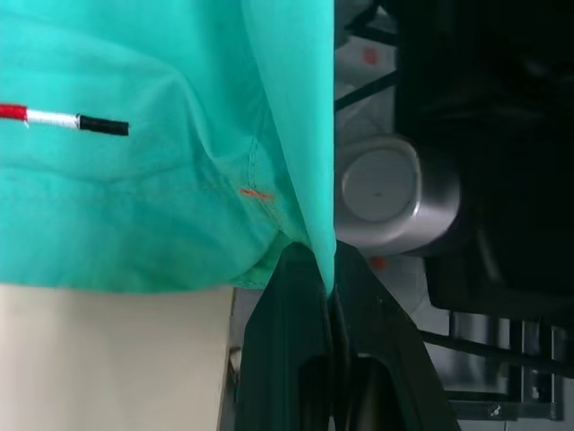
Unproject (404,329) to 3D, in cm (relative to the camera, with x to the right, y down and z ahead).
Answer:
(2.1, 2.0, 6.3)

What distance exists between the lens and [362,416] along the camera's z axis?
0.061 m

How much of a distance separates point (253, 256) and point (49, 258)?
0.079 m

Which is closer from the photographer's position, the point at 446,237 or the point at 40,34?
the point at 40,34

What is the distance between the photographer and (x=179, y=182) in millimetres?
119

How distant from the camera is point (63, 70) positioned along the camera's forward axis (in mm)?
121

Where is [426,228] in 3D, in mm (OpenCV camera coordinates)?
(116, 10, 292)

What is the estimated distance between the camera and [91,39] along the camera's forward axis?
119 millimetres

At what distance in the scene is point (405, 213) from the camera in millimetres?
288

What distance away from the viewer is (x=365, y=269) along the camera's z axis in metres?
0.074

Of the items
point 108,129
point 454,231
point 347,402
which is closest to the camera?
point 347,402

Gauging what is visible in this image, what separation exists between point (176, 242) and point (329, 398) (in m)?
0.080

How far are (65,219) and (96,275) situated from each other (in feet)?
0.075

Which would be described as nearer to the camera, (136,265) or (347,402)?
(347,402)

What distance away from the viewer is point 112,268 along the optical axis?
12.8cm

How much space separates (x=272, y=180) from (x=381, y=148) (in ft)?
0.738

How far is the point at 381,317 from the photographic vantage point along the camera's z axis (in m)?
0.064

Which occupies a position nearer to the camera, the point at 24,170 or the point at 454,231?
the point at 24,170

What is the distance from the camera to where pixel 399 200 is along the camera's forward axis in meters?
0.290

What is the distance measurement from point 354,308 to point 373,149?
0.255 metres

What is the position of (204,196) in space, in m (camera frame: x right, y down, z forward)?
(-0.027, -0.007, 0.116)

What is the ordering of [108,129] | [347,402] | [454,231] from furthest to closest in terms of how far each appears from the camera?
1. [454,231]
2. [108,129]
3. [347,402]

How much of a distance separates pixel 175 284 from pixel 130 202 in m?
0.033
